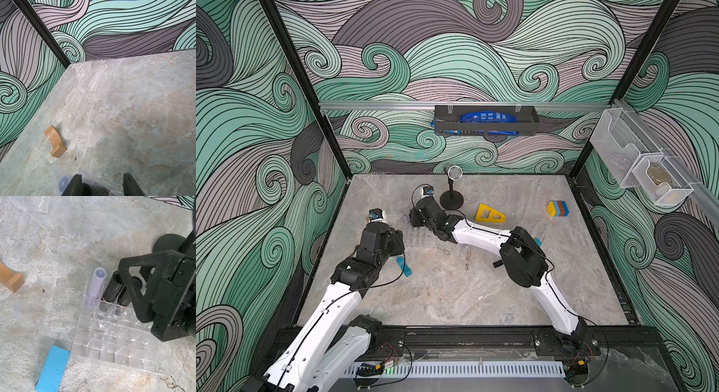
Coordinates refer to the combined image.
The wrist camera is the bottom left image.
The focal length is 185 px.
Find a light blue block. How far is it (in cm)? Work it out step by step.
Position in the image: (53, 370)
Endpoints: (42, 367), (63, 375)
Apparent size = √((63 − 42)² + (375 − 367)²) = 22 px
Real size ≈ 2.8 cm
Depth = focal length × real size ÷ apparent size = 185 × 2.8 ÷ 22 = 23.5 cm
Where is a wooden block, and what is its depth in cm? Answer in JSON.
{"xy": [1, 270], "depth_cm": 30.5}
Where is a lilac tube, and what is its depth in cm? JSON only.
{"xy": [95, 284], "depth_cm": 24.3}
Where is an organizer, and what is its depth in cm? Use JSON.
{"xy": [118, 340], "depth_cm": 30.9}
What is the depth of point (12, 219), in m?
0.370
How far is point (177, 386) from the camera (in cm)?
30.2
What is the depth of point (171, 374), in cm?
30.9
